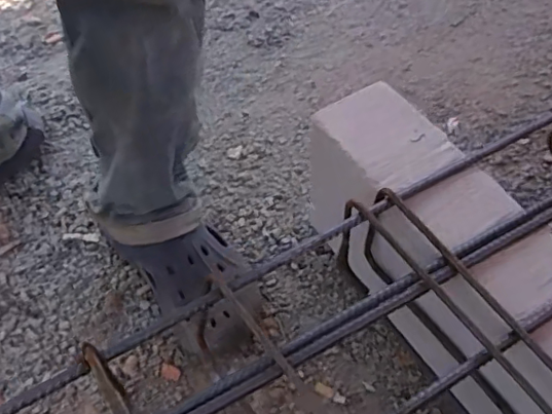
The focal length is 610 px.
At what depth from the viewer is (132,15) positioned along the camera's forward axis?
1.617 feet

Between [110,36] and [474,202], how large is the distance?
0.347 m

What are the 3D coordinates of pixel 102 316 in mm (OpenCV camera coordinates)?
(-198, 127, 726)

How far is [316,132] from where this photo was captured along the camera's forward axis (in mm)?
649

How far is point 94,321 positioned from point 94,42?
0.332 m

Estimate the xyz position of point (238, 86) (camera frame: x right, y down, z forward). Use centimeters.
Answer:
(-5.3, -18.4, 93.6)

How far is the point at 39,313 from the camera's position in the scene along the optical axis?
0.723 m

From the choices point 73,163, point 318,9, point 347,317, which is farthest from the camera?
point 318,9

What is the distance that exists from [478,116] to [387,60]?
0.177 metres

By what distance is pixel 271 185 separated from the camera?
824 millimetres

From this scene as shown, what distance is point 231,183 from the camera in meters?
0.827

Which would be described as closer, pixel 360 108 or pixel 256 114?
pixel 360 108

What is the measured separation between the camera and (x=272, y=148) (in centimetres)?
85.9

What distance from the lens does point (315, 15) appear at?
3.383 feet

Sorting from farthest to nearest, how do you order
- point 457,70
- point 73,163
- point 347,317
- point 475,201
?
point 457,70, point 73,163, point 475,201, point 347,317

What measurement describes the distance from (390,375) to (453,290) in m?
0.204

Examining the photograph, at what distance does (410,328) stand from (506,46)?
1.968ft

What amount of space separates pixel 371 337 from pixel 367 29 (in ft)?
1.793

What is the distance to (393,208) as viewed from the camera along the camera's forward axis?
0.551m

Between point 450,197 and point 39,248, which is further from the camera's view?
point 39,248

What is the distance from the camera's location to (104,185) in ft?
2.160

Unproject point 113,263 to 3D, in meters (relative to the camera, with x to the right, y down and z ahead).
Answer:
(-0.193, 0.068, 0.756)

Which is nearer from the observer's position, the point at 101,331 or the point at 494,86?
the point at 101,331
